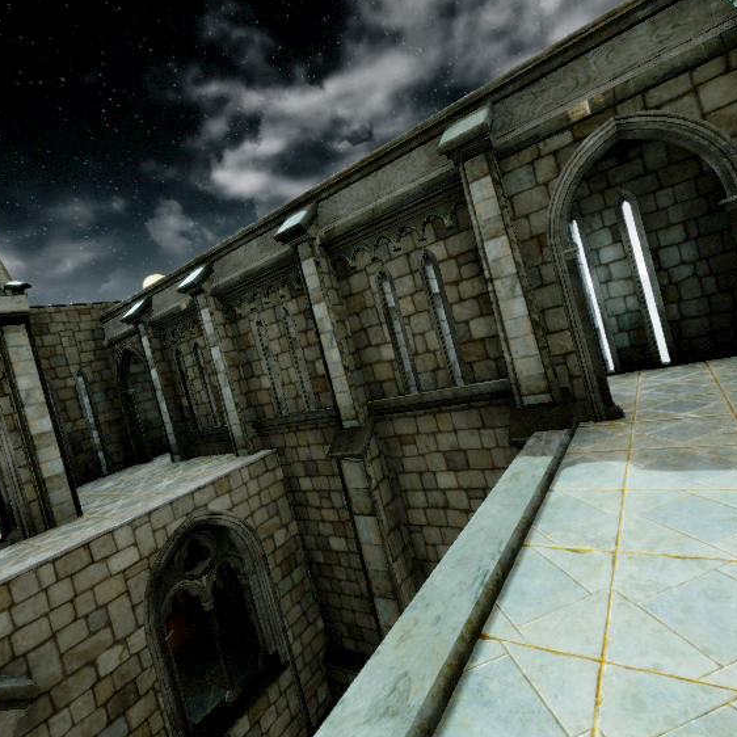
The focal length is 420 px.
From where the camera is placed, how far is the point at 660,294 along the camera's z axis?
8.17 meters

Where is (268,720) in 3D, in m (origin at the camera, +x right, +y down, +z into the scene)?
(-2.13, 7.44, 9.22)

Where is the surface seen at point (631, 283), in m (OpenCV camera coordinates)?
(5.26, -1.71, 8.41)

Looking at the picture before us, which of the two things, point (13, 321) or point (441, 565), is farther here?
point (13, 321)

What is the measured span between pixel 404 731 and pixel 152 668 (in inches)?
300

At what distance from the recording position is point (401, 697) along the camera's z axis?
2.33 meters

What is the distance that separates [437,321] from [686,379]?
426 cm

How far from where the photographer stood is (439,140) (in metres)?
6.81

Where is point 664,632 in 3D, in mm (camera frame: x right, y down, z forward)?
(1632, 1453, 2409)

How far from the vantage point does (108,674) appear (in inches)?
278

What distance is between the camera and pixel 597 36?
5.34 m

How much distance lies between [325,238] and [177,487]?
6271mm

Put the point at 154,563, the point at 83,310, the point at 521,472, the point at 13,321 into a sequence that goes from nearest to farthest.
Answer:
the point at 521,472 < the point at 154,563 < the point at 13,321 < the point at 83,310

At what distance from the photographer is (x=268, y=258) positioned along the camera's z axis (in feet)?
30.2

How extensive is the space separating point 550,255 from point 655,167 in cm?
392

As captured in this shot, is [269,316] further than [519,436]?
Yes

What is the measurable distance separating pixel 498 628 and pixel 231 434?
923 cm

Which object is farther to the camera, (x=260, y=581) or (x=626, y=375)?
(x=260, y=581)

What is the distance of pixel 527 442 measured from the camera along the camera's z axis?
19.2ft

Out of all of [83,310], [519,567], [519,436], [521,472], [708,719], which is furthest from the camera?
[83,310]

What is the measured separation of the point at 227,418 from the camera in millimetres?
10860

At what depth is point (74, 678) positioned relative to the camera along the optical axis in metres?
6.69

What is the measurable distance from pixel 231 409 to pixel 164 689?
5561mm
